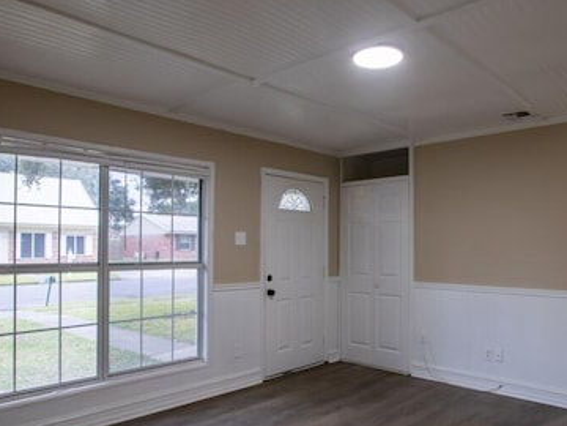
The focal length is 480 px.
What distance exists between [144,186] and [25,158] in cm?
90

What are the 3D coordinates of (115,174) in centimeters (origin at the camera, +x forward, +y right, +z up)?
(385, -132, 29)

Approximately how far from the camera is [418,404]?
3968 millimetres

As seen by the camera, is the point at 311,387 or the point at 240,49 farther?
the point at 311,387

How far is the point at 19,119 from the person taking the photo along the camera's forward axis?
332cm

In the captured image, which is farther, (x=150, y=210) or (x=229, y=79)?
(x=150, y=210)

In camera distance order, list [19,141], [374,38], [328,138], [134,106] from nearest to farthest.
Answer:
[374,38], [19,141], [134,106], [328,138]

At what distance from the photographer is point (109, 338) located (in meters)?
3.72

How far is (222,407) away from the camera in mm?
3946

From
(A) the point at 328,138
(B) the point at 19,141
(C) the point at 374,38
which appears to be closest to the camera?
(C) the point at 374,38

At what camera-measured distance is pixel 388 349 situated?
5.12 metres

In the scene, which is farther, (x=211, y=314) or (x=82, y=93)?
(x=211, y=314)

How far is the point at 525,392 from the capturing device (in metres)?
4.08

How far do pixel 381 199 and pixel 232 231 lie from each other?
180cm

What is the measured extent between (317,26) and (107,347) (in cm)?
280

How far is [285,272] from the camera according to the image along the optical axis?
5.08 meters

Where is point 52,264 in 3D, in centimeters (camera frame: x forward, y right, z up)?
(347, -166, -38)

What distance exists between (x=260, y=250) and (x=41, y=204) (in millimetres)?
2052

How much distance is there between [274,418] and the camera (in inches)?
145

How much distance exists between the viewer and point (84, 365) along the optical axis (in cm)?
359

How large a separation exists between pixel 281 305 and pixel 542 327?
2.48m

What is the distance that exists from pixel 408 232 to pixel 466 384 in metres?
1.62

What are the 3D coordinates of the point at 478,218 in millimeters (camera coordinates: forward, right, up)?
(4510, 1868, -61)
